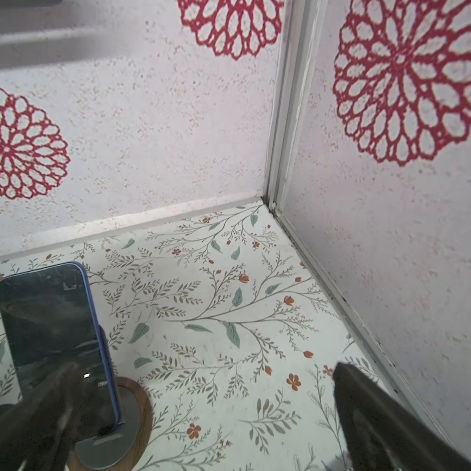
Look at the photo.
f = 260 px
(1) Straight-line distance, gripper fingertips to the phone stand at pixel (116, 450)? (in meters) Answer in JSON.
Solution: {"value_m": 0.259}
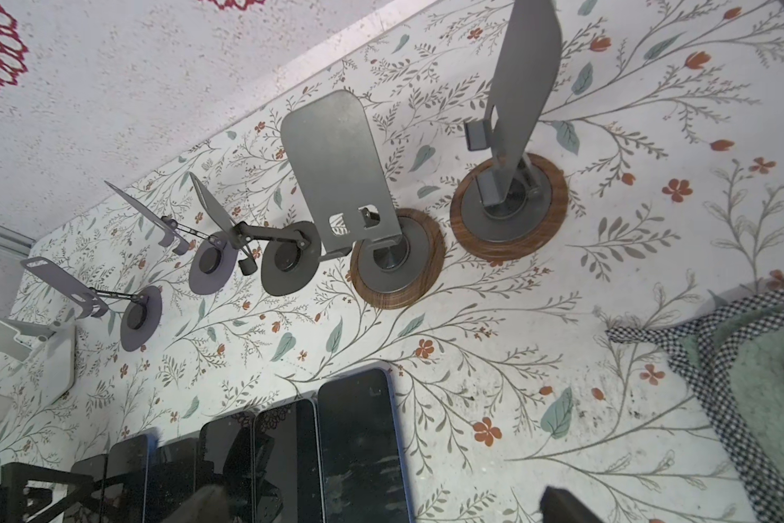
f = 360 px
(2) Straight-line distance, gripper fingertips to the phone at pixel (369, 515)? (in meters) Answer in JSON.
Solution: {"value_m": 0.197}
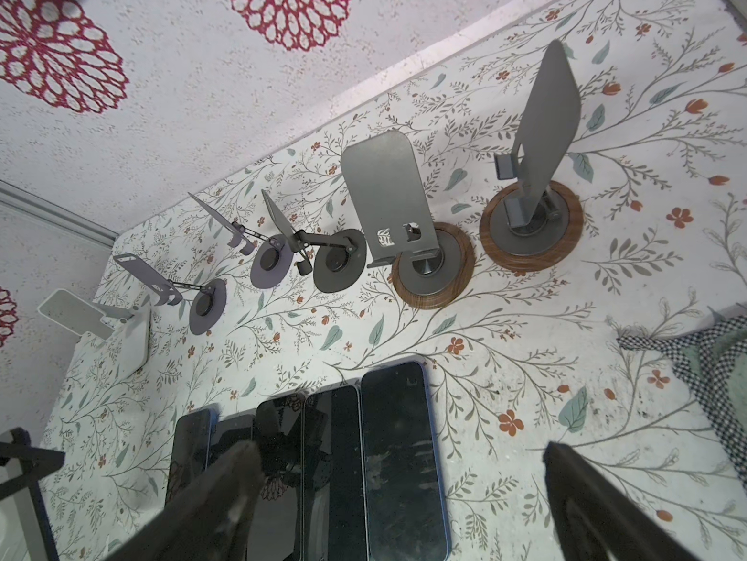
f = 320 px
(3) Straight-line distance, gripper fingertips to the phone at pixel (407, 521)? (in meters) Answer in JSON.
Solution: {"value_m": 0.218}
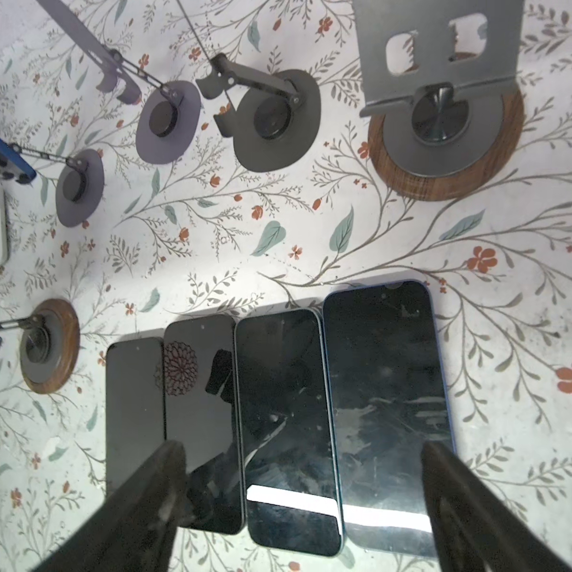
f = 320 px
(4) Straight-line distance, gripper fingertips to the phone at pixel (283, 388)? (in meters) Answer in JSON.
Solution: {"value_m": 0.134}
